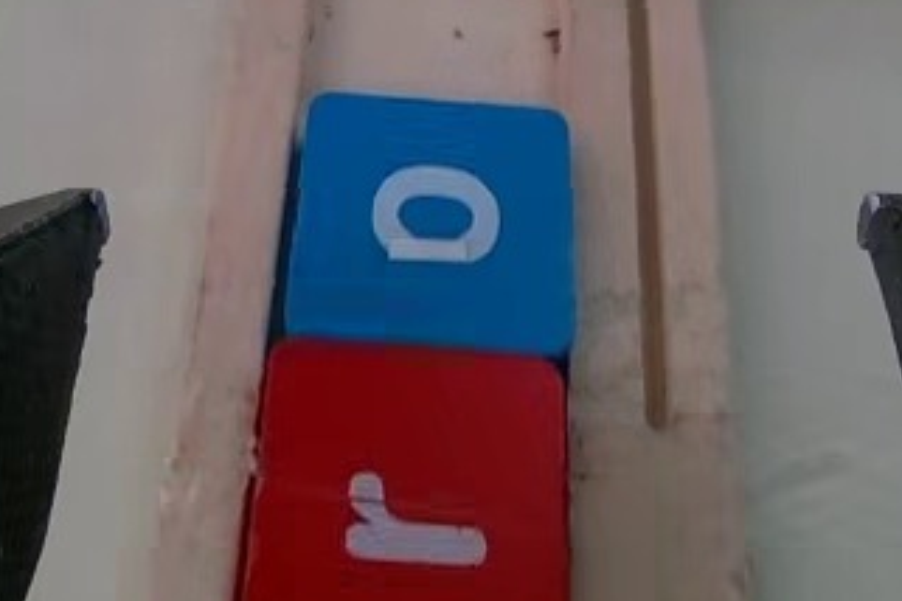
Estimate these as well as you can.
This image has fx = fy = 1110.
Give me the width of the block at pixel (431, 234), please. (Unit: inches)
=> 1.2 inches
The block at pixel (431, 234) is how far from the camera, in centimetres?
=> 12.1 centimetres
